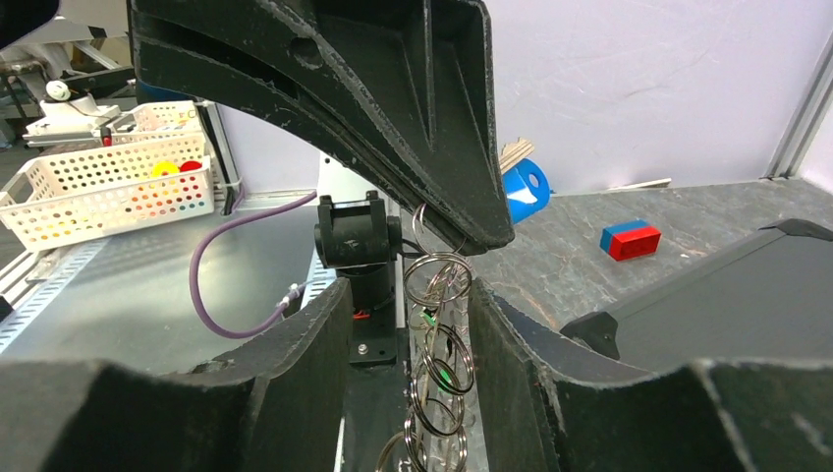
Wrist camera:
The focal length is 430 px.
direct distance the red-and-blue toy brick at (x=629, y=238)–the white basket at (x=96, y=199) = 77.6 cm
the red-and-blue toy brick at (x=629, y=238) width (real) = 4.6 cm
